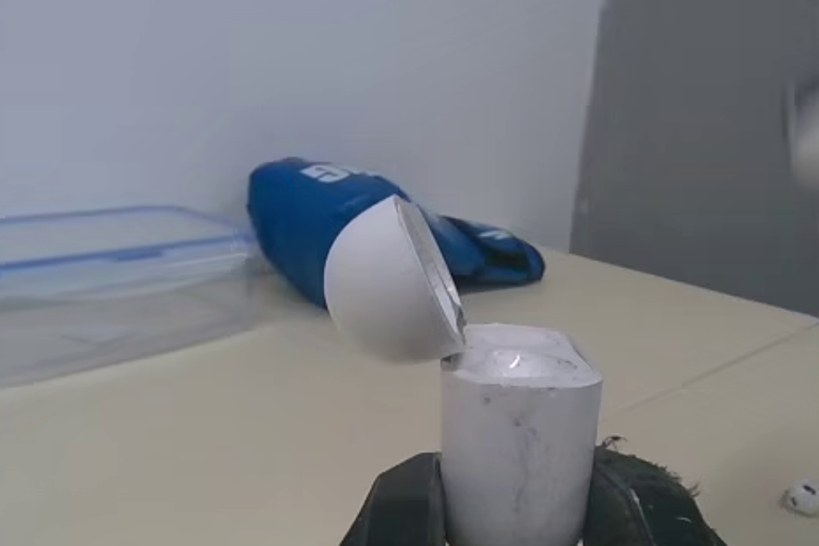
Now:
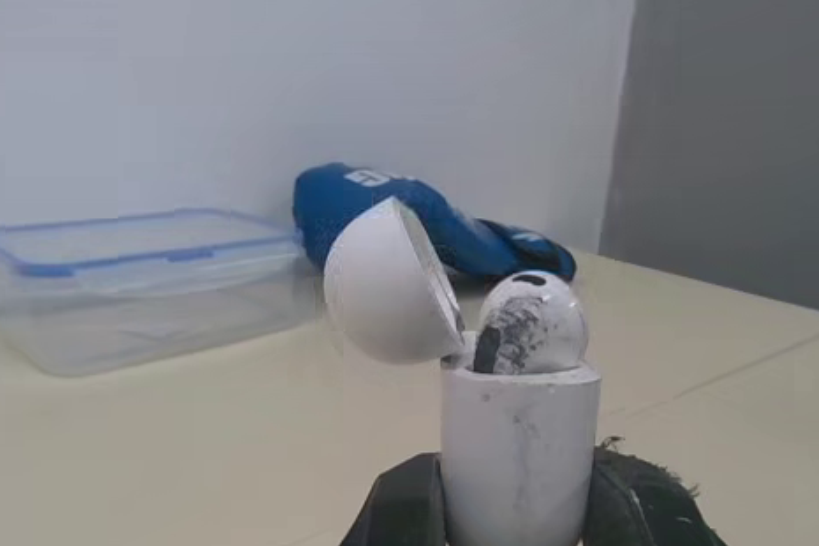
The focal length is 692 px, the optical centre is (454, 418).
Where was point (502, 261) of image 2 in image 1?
[470, 260]
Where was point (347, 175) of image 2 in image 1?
[304, 170]
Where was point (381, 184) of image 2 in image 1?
[339, 179]
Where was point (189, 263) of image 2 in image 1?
[134, 263]
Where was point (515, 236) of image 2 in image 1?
[482, 234]
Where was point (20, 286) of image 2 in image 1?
out of view
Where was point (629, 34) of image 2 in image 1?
[594, 29]
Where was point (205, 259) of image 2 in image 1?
[151, 259]
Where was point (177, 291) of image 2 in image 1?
[121, 293]
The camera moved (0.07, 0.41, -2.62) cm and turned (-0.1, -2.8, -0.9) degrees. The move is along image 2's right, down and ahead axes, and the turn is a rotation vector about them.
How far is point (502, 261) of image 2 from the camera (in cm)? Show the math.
Same point in image 1: (470, 260)
Lens distortion: small
Without the rotation = (470, 260) rotated by (0.1, 2.8, 0.9) degrees = (506, 259)
Disparity in x = 506 − 502 = 4 px, too small to triangulate
Depth ≈ 73.9 cm
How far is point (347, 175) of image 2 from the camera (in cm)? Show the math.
Same point in image 1: (304, 170)
Lens distortion: small
Without the rotation = (304, 170) rotated by (0.1, 2.8, 0.9) degrees = (343, 169)
Disparity in y = 169 − 175 = -6 px, too small to triangulate
Depth ≈ 65.5 cm
